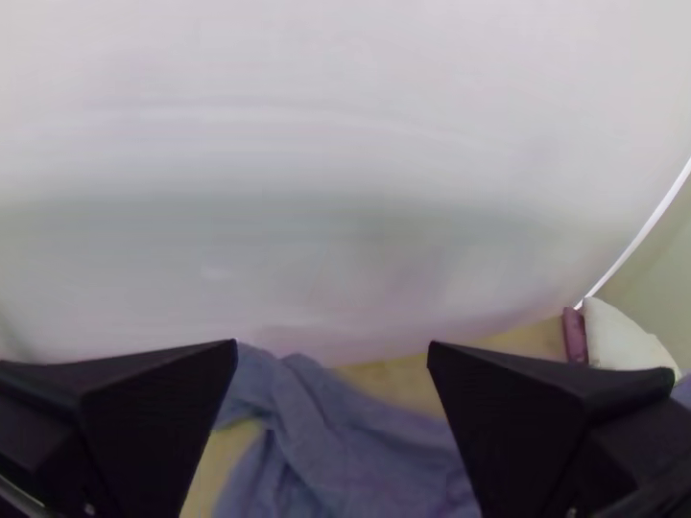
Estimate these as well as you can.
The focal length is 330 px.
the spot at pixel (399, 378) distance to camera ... 32.8 centimeters
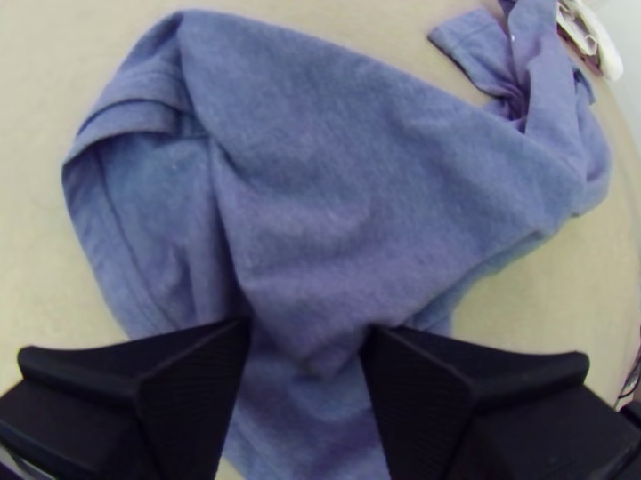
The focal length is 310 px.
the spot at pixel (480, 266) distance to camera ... 12.7 centimeters
